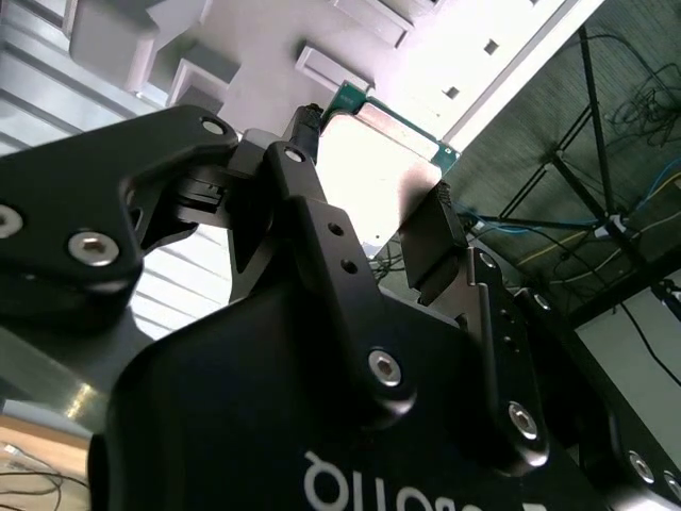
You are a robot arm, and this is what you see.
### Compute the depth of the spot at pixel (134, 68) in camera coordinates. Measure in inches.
6.9 inches

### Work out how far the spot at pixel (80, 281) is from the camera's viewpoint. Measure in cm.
5.9 centimetres

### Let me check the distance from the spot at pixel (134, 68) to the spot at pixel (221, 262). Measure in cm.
27.9 centimetres

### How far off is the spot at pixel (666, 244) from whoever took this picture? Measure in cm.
144.3 centimetres

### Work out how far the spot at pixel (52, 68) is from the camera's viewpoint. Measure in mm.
315 millimetres

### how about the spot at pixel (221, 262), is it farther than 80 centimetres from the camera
No

